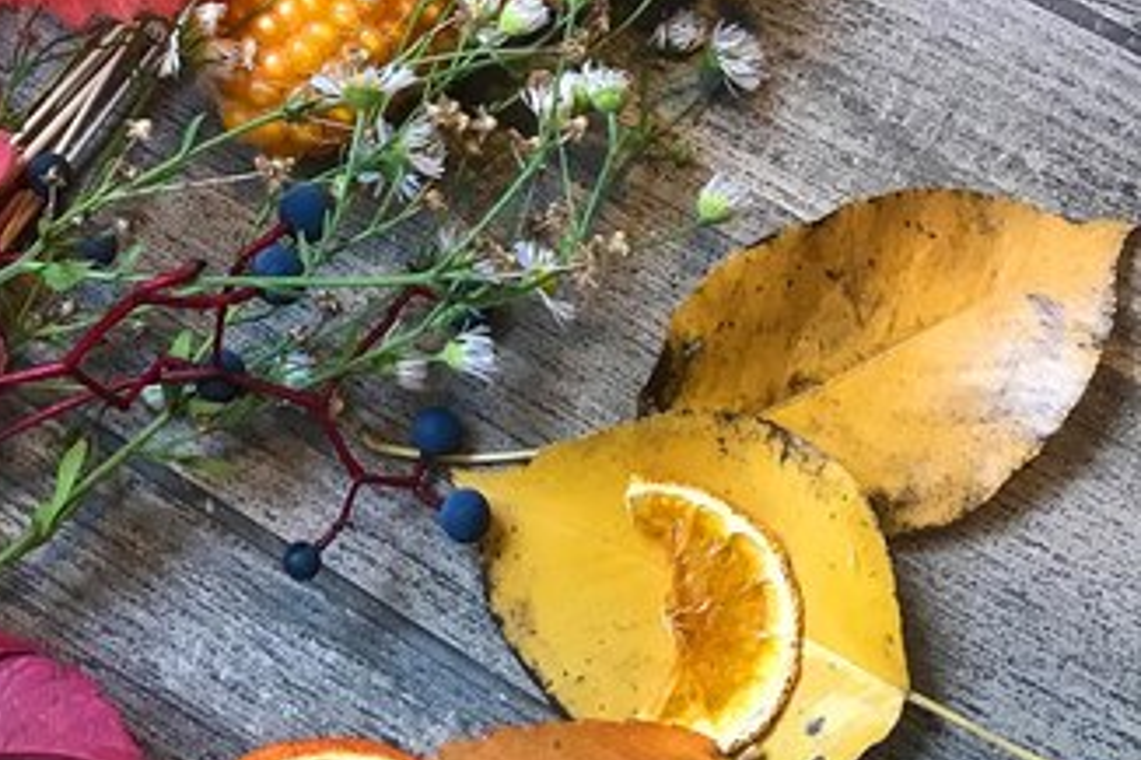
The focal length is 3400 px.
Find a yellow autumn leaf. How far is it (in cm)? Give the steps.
Location: (904, 341)
Opposite edges: (656, 369), (1111, 320)
Size in pixels = √((1111 - 656)² + (369 - 320)²) = 458 px
Physical size ≈ 8.4 cm
Distance from the camera = focal length × physical size / size in pixels = 3400 × 8.4 / 458 = 62.4 cm
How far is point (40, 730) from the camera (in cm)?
61.1
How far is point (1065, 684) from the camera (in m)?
0.615
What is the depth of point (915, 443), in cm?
61.8
